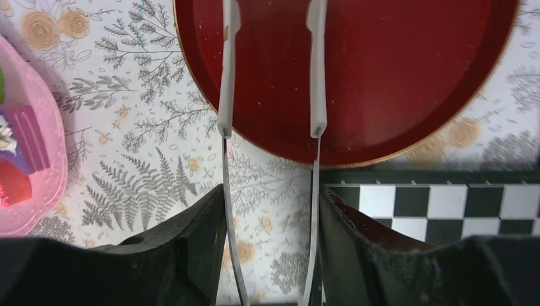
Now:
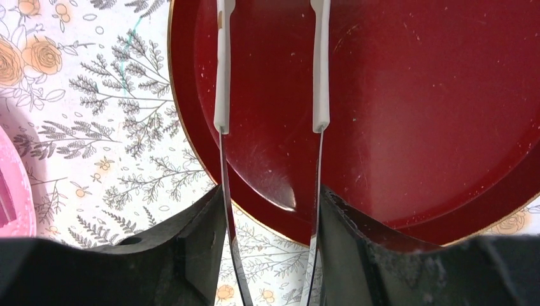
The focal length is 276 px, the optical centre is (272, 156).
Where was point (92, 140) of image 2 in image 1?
[113, 91]
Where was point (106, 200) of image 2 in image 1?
[124, 144]
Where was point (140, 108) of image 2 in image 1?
[151, 60]
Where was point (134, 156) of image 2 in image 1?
[147, 102]
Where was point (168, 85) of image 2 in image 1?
[174, 39]
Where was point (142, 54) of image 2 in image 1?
[153, 15]
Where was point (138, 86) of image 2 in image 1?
[150, 41]
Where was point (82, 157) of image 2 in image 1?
[104, 107]
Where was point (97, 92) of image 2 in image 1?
[117, 50]
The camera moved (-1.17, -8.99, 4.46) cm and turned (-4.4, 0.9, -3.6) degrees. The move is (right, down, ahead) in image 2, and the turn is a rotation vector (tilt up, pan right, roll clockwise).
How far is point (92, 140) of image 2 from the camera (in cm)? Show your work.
Same point in image 1: (113, 91)
Lens distortion: small
Without the rotation = (113, 91) rotated by (4.4, -0.9, 3.6) degrees = (109, 57)
Parallax in y = 57 - 140 = -83 px
Pixels from centre = 57 - 156 = -99 px
Depth = (focal length * move down - pixels from centre * move ahead) / parallax = (276 * (-8.99) - (-99) * 4.46) / (-83) = (-2481.24 - (-441.54)) / (-83) = -2039.7 / (-83) = 24.6 cm
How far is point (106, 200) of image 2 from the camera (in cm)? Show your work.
Same point in image 1: (124, 144)
Lens distortion: small
Without the rotation = (124, 144) rotated by (4.4, -0.9, 3.6) degrees = (119, 113)
Parallax in y = 113 - 200 = -87 px
Pixels from centre = 113 - 156 = -43 px
Depth = (focal length * move down - pixels from centre * move ahead) / parallax = (276 * (-8.99) - (-43) * 4.46) / (-87) = (-2481.24 - (-191.78)) / (-87) = -2289.46 / (-87) = 26.3 cm
